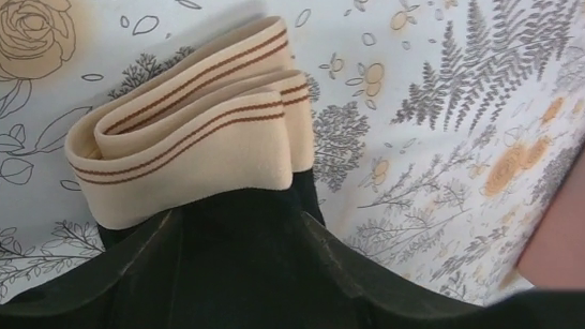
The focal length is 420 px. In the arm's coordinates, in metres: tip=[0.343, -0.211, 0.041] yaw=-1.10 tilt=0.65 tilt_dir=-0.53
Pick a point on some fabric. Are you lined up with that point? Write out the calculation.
Fabric: pixel (438, 23)
Spot straight below the gripper: (213, 197)
Error right in the image ≈ 0.124 m
Error up in the image ≈ 0.050 m
Image right, in the arm's axes = (cos(yaw), sin(yaw)) = (cos(-1.10), sin(-1.10)) = (0.454, -0.891)
Image up, in the arm's axes = (-sin(yaw), cos(yaw)) = (0.891, 0.454)
Move = error right × image right + error up × image up = 0.124 × (0.454, -0.891) + 0.050 × (0.891, 0.454) = (0.101, -0.088) m
Target = tip + move = (0.343, -0.211) + (0.101, -0.088) = (0.444, -0.299) m
Length of the move = √(0.101² + (-0.088)²) = 0.134 m
Lined up (within 0.02 m)? 0.134 ≥ 0.02, so no
